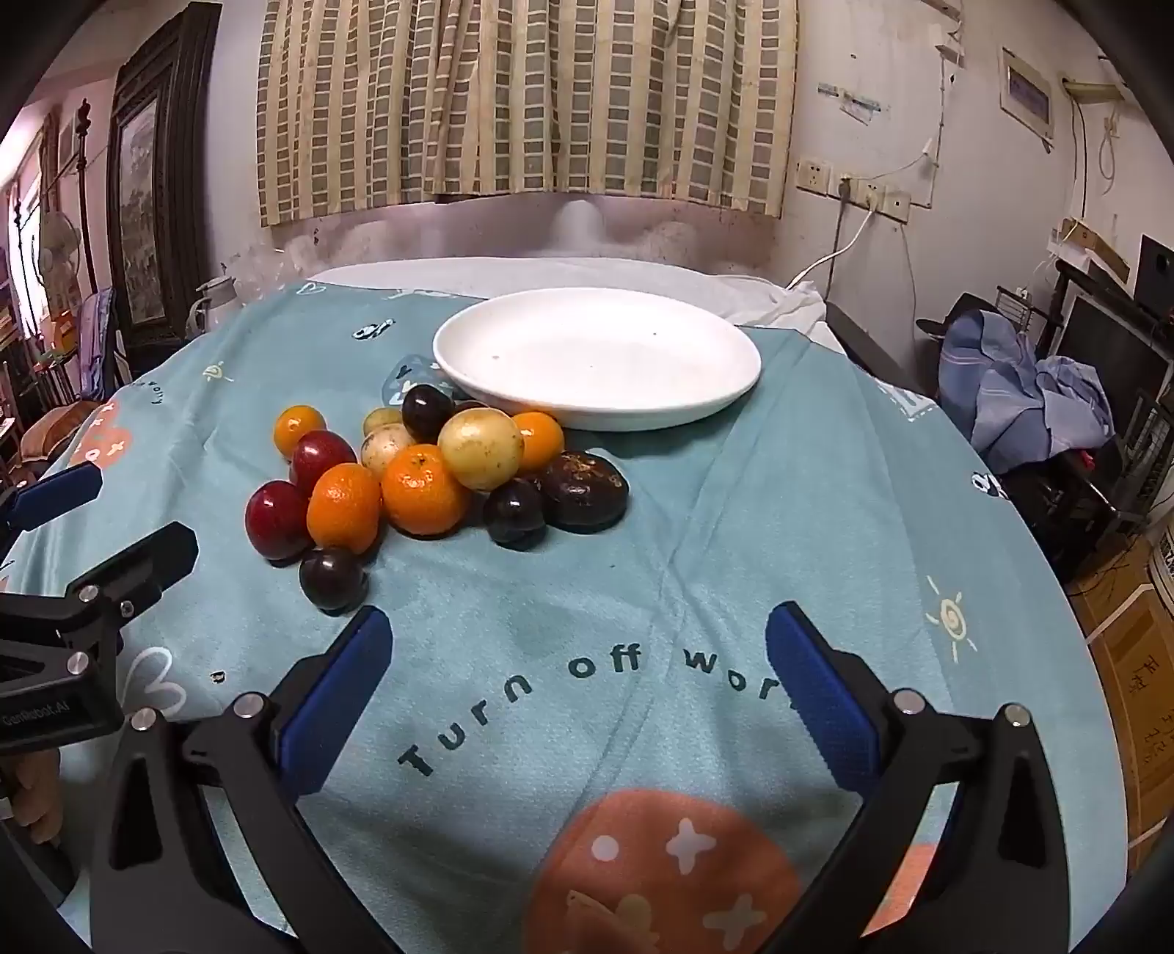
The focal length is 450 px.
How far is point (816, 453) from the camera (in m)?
0.251
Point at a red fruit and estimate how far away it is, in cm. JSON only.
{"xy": [275, 511], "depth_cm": 18.3}
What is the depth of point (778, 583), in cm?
18.6
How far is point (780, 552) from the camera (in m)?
0.201
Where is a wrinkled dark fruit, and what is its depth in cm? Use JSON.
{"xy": [430, 409], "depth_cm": 23.2}
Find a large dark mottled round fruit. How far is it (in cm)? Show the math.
Position in the image: (585, 492)
Endpoints: (539, 483), (627, 502)
Apparent size = √((627 - 539)² + (502 - 483)²) = 90 px
Physical size ≈ 4.5 cm
Distance = focal length · physical size / apparent size = 450 · 4.5 / 90 = 22.5 cm
